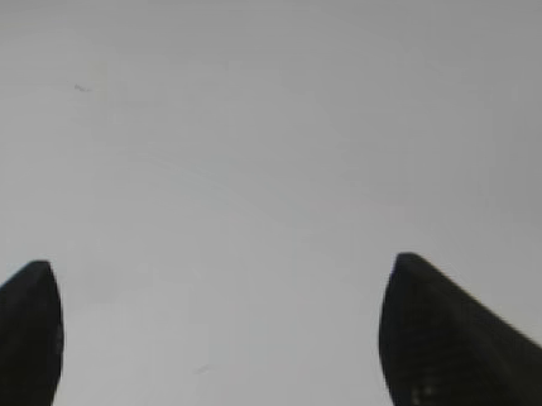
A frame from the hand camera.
Please determine whether point [149, 297] is closer to the camera than point [320, 57].
[A] No
[B] Yes

B

Which of the two, point [353, 144] or point [418, 271], is further from the camera?
[A] point [418, 271]
[B] point [353, 144]

B

Which one is deeper in the image, point [168, 356] or point [149, 176]?
[A] point [149, 176]
[B] point [168, 356]

A

I want to know how far point [168, 356] is from point [489, 178].
[A] 22.6 cm
[B] 13.8 cm
[C] 8.4 cm
[D] 5.1 cm

A

